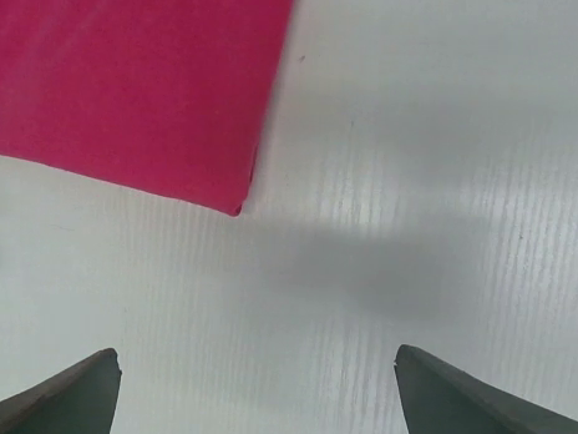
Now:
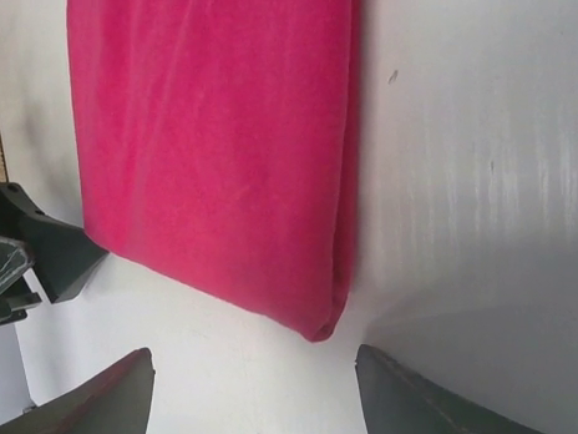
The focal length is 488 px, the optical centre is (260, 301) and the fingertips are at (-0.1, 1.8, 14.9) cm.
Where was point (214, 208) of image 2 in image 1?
[152, 113]
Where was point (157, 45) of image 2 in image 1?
out of view
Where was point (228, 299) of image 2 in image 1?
[140, 188]
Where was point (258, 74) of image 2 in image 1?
[216, 14]
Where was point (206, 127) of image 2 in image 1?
[153, 44]
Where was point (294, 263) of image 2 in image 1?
[225, 161]
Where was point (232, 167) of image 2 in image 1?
[179, 82]
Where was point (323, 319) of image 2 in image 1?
[239, 202]
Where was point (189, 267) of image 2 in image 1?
[102, 160]
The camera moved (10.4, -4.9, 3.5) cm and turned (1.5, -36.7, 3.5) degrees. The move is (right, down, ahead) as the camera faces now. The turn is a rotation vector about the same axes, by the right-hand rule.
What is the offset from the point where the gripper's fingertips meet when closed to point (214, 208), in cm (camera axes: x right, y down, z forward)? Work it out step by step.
In image 1: (152, 113)
Lens distortion: small
With the camera's turn undone = (152, 113) rotated by (-1.5, 36.7, -3.5) degrees = (466, 114)
Disparity in x = 466 - 214 = 252 px
Pixels from centre = 466 - 260 = 206 px
Depth = (focal length × move right - pixels from centre × move ahead) / disparity = (488 × 10.4 - 206 × 3.5) / 252 = (5075.2 - 721) / 252 = 4354.2 / 252 = 17.3 cm
Right of the camera = (x - centre x) × depth / focal length = (214 - 260) × 17.3 / 488 = -1.6 cm
Down from the camera = (y - centre y) × depth / focal length = (208 - 301) × 17.3 / 488 = -3.3 cm
Offset = (right, down, depth) - fingertips = (-1.6, -3.3, 17.3) - (-0.1, 1.8, 14.9) = (-1.5, -5.1, 2.4) cm
Between the fingers? no
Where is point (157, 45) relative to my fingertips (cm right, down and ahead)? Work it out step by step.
In image 1: out of view, so can't triangulate
Estimated depth ≈ 18.9 cm
Right of the camera = (x - centre x) × depth / focal length = (157 - 260) × 18.9 / 488 = -4.0 cm
Down from the camera = (y - centre y) × depth / focal length = (45 - 301) × 18.9 / 488 = -9.9 cm
Offset = (right, down, depth) - fingertips = (-4.0, -9.9, 18.9) - (-0.1, 1.8, 14.9) = (-3.9, -11.7, 4.0) cm
Between the fingers? no
